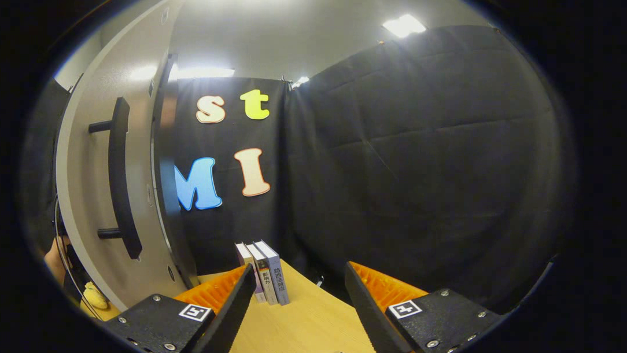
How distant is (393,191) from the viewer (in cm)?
69.8

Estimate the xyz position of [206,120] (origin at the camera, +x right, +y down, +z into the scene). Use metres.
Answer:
(-0.613, -0.383, 0.894)

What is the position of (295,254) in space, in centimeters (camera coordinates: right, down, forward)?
(-10.5, 54.5, 103.6)

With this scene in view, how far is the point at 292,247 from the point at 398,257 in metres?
0.640

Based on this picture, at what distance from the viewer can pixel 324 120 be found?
97.5 centimetres

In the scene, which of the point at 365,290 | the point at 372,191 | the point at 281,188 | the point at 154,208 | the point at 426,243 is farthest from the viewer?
the point at 281,188

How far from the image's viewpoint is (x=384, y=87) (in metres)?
0.714

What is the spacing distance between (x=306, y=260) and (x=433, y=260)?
724 mm

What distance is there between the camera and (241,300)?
0.088 m

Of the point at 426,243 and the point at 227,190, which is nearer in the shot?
the point at 426,243

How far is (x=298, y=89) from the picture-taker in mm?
1149

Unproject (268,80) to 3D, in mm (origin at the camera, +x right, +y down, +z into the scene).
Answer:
(-321, -834, 1186)

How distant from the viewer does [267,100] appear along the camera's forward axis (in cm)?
114.6

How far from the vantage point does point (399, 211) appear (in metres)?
0.674

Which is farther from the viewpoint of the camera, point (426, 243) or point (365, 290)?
point (426, 243)

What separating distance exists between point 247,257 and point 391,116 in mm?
814

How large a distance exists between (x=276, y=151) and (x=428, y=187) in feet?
2.813

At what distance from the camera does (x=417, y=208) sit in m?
0.626

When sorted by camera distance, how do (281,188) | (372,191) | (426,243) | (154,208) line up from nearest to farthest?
(154,208), (426,243), (372,191), (281,188)

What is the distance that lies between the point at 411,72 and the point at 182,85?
128.7 centimetres

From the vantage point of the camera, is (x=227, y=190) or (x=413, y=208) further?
(x=227, y=190)

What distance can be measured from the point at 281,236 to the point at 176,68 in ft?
3.496

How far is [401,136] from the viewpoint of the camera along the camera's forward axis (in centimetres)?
67.5
